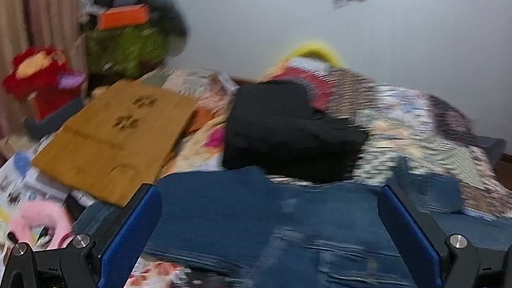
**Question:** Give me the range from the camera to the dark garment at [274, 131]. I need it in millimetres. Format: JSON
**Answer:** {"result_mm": 423}

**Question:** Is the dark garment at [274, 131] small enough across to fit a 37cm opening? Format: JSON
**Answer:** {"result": true}

